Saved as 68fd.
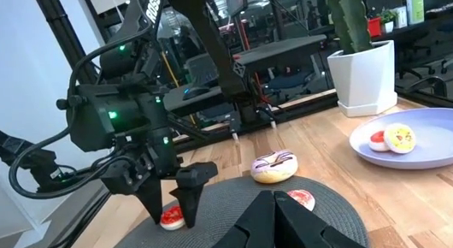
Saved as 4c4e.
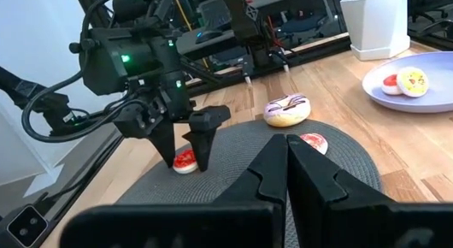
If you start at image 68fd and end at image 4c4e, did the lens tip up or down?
down
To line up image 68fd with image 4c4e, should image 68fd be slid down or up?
up
